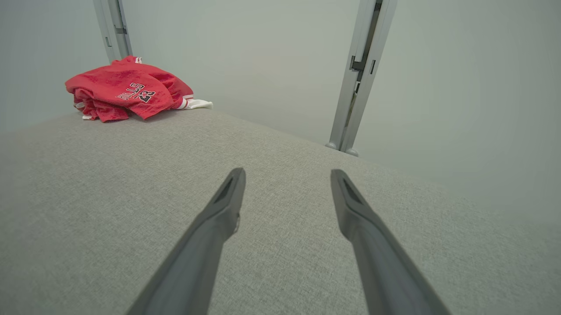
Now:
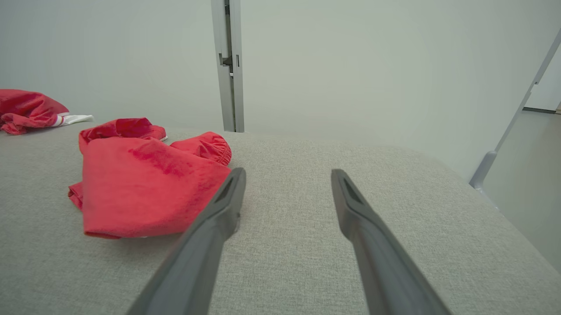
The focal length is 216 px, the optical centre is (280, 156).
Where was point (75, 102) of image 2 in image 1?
[198, 83]
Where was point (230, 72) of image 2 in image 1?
[358, 80]
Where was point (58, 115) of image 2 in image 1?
[184, 98]
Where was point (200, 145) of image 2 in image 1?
hidden
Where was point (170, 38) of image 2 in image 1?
[301, 33]
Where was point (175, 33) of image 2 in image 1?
[309, 27]
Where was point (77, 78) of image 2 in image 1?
[205, 62]
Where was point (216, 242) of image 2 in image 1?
on the gripper
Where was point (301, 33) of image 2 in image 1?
[475, 43]
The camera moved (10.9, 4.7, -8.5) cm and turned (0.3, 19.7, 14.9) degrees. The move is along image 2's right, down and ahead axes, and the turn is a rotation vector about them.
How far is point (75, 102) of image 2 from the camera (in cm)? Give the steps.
Match in image 1: (198, 83)
Lens distortion: too large to triangulate
Depth by eye ≈ 78.3 cm
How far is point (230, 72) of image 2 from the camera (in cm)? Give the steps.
Match in image 1: (358, 80)
Lens distortion: small
Without the rotation = (358, 80) rotated by (-0.3, -19.7, -14.9) degrees = (261, 77)
Disparity in x = 261 − 230 = 31 px
Pixels from centre = 261 − 280 = -19 px
Depth = (focal length × move right − pixels from centre × move ahead) ÷ disparity = (216 × 10.9 − (-19) × (-8.5)) ÷ 31 = (2354.4 − 161.5) ÷ 31 = 2192.9 ÷ 31 = 70.7 cm
